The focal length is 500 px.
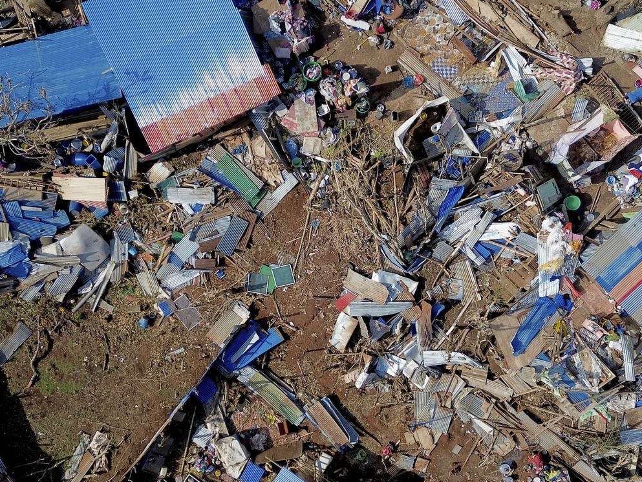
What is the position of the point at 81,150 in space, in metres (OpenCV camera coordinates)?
(-7.39, -2.79, 15.26)

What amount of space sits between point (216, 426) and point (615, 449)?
498 inches

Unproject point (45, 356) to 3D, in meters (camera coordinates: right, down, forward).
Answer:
(-8.63, 3.61, 15.54)

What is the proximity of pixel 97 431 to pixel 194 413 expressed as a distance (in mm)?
2999

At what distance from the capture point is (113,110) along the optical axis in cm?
1491

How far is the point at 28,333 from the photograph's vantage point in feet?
50.7

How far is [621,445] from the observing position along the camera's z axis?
615 inches

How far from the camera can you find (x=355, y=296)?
614 inches

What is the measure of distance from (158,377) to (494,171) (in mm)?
12240

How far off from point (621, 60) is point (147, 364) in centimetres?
1772

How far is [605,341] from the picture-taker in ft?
49.9

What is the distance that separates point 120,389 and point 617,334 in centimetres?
1548

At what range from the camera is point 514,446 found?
16017 mm

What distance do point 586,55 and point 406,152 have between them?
21.6 feet

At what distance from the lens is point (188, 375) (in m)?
15.6

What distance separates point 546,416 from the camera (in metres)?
15.9

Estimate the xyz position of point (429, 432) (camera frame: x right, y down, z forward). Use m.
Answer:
(3.53, 6.21, 16.13)

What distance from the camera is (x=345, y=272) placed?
15761 mm
